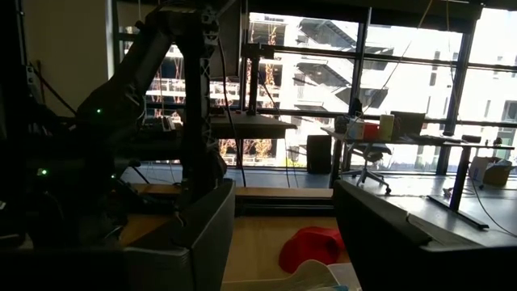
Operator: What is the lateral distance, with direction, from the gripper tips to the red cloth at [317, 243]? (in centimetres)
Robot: 8.0 centimetres right
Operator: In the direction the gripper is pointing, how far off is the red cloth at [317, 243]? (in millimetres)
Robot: 264 millimetres
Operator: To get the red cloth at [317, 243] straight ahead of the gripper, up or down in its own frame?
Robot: down
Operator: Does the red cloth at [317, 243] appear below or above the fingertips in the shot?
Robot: below
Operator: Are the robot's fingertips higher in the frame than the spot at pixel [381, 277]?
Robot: yes
